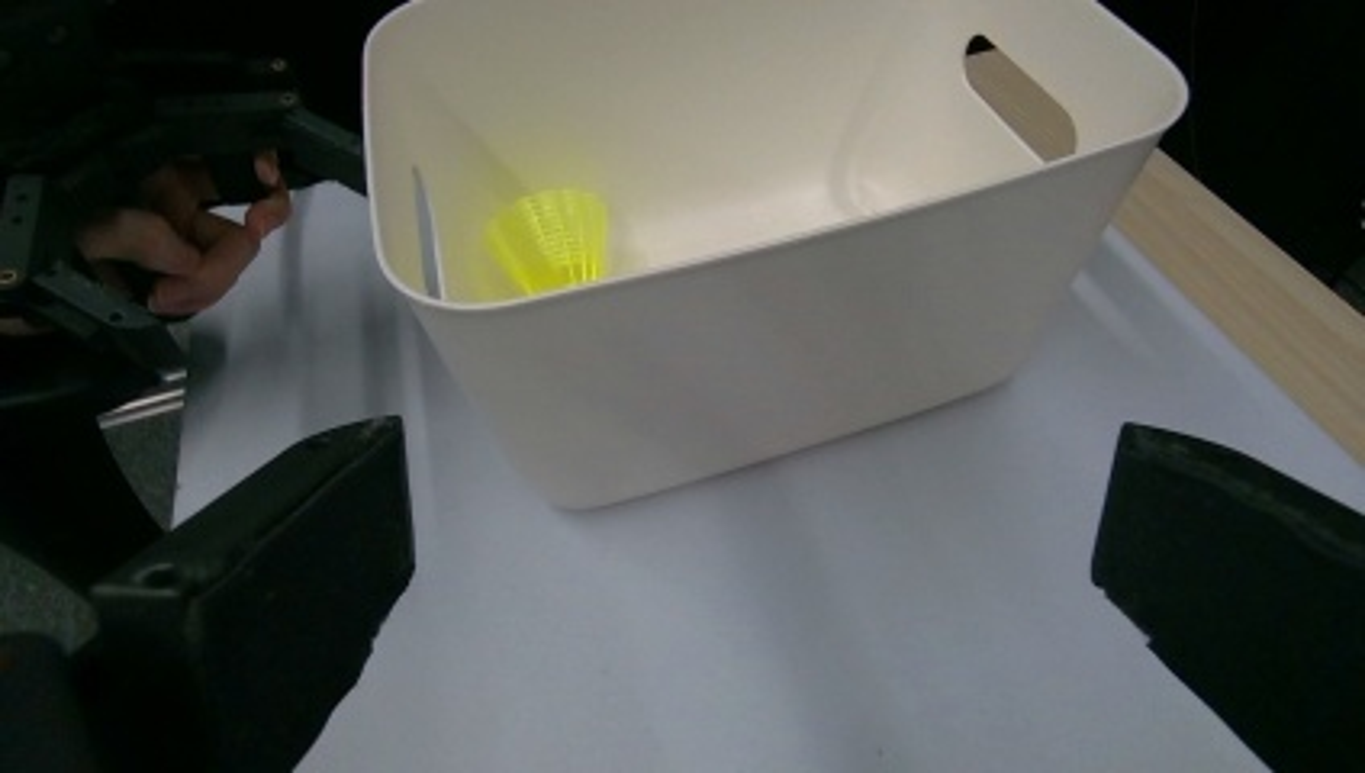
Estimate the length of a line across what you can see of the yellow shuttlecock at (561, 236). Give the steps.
Real size ≈ 5.7 cm
Endpoints: (493, 254), (606, 226)
Size in pixels = sqrt((606 - 493)^2 + (254 - 226)^2) = 116 px
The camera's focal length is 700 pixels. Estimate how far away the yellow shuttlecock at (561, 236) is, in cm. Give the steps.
Depth = focal length * real size / size in pixels = 700 * 5.7 / 116 = 34.4 cm
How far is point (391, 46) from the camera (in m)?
0.277
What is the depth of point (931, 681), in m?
0.262
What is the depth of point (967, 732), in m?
0.251
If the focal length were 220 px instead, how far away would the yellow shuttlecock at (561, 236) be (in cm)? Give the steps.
Depth = focal length * real size / size in pixels = 220 * 5.7 / 116 = 10.8 cm
